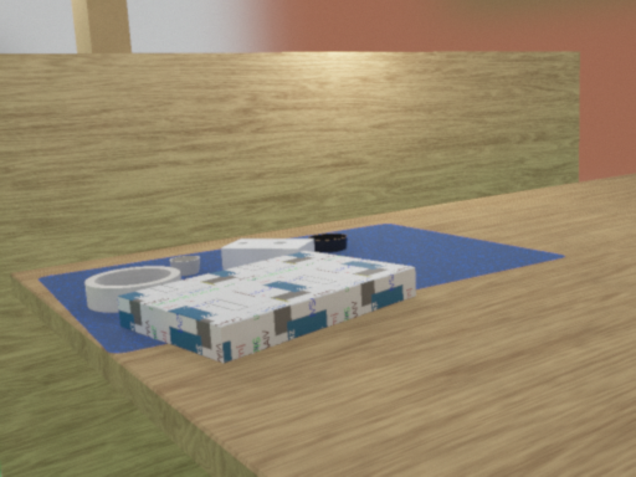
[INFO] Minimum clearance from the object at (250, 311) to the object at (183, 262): 0.12 meters
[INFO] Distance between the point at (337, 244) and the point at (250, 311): 0.37 meters
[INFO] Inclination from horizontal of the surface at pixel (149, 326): 90°
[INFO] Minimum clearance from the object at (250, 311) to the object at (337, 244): 0.13 meters
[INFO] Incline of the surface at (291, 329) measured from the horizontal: 90°
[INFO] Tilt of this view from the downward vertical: 80°
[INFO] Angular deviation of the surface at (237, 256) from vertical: 0°
